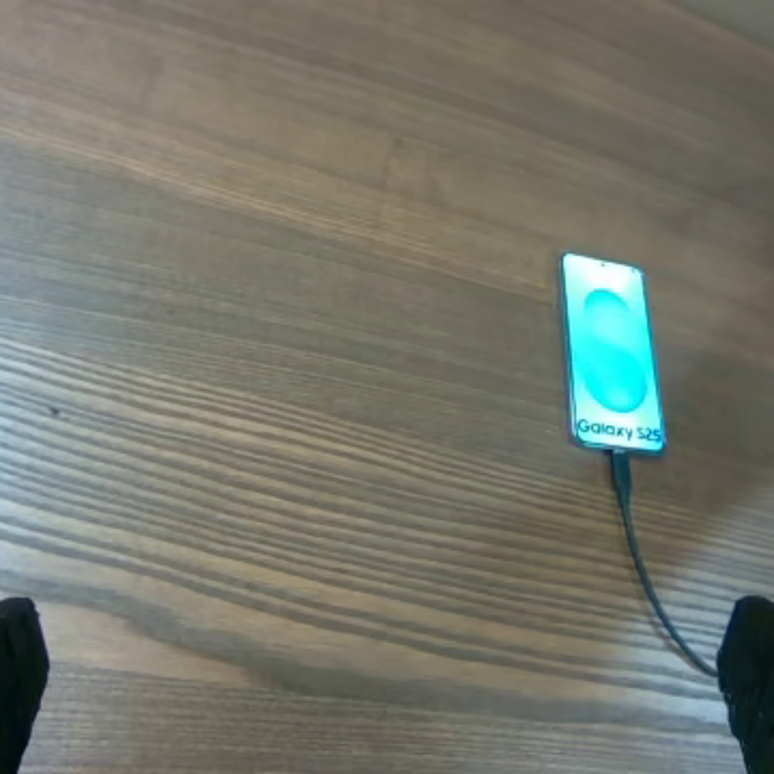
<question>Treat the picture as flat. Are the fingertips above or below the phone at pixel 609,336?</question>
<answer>In the picture, the fingertips are below the phone at pixel 609,336.</answer>
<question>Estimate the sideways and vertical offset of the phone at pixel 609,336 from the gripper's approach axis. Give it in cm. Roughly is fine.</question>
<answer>Move 16 cm to the right and 11 cm down.</answer>
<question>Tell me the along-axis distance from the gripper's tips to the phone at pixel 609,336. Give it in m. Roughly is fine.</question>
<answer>0.39 m along the approach axis.</answer>
